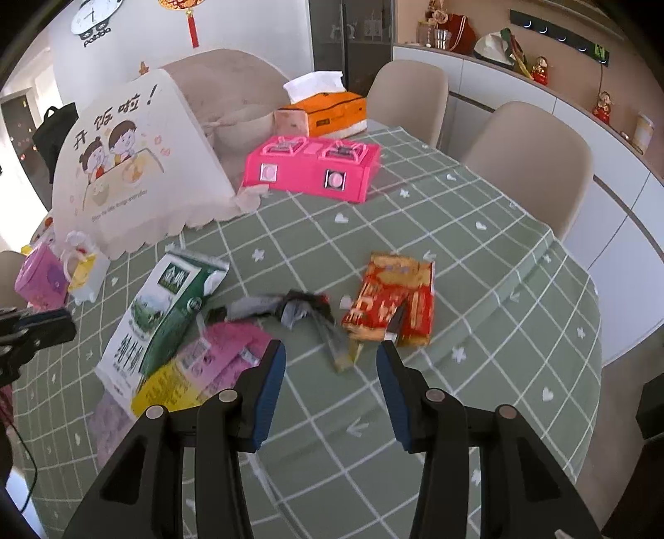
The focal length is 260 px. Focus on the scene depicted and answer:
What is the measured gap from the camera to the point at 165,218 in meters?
0.28

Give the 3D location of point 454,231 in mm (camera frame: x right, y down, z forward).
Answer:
(142, -56, 263)

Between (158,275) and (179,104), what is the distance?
232mm

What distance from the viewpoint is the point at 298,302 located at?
19.8 cm

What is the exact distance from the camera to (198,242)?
272 mm

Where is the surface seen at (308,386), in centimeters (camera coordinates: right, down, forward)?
(-1.6, 7.8, 17.7)

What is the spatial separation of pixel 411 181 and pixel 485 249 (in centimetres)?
14.1

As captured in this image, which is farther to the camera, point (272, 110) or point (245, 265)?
point (272, 110)

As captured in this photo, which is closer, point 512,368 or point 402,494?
point 402,494

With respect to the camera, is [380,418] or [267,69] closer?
[380,418]

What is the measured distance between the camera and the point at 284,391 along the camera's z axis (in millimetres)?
175

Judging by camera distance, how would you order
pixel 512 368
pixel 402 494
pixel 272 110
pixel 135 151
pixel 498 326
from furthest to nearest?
pixel 272 110 > pixel 135 151 > pixel 498 326 > pixel 512 368 > pixel 402 494

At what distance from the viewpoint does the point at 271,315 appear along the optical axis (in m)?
0.20

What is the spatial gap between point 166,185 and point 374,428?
0.36 meters

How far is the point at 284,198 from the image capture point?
0.31 m

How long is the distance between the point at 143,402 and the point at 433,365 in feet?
0.76

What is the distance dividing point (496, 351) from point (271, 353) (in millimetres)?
188

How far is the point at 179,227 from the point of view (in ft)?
0.93

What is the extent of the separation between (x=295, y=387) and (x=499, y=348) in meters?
0.17

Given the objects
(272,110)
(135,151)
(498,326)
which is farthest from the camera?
(272,110)

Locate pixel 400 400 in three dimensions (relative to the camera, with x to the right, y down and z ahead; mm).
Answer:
(24, 41, 78)

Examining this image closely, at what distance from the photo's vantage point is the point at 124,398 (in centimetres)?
14.5

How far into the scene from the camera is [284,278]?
0.23 meters
